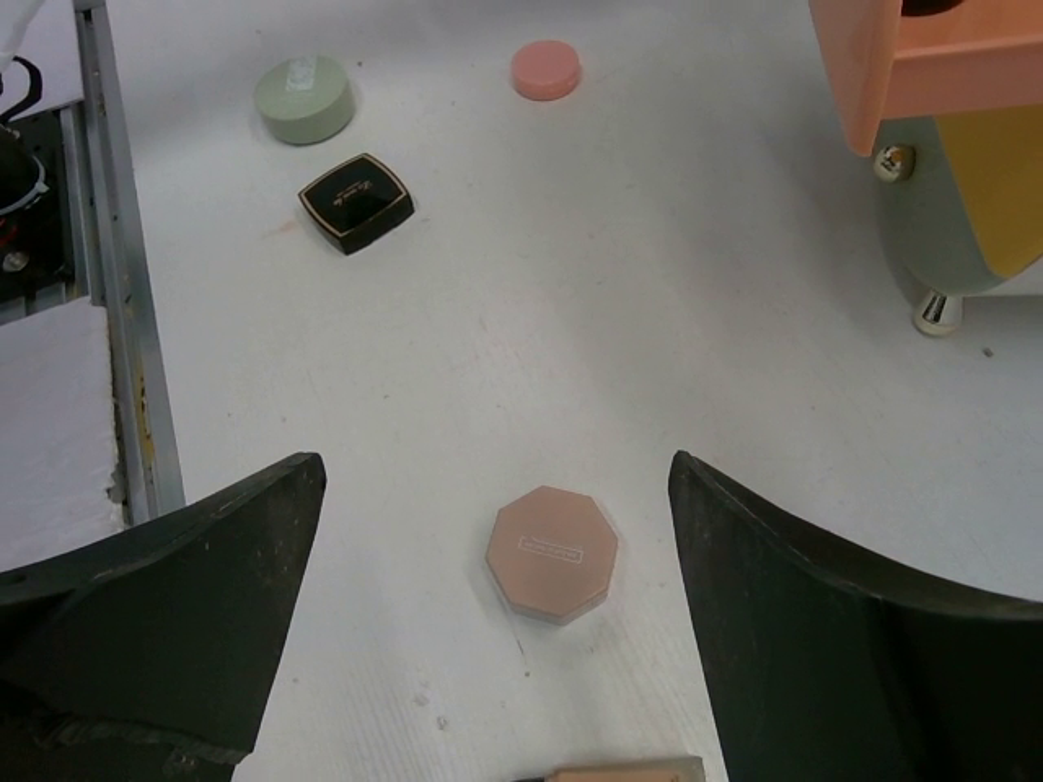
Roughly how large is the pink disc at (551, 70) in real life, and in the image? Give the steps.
Actual size ≈ 5.5 cm
Endpoints: (512, 70), (580, 70)
Apparent size = 580 - 512 = 68 px
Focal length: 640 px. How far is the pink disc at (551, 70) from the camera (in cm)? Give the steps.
Depth = focal length * actual size / apparent size = 640 * 5.5 / 68 = 51.8 cm
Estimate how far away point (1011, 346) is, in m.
0.38
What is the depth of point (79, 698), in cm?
7.0
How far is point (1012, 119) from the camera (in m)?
0.28
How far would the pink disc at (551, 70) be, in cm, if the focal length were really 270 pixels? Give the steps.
Depth = focal length * actual size / apparent size = 270 * 5.5 / 68 = 21.8 cm
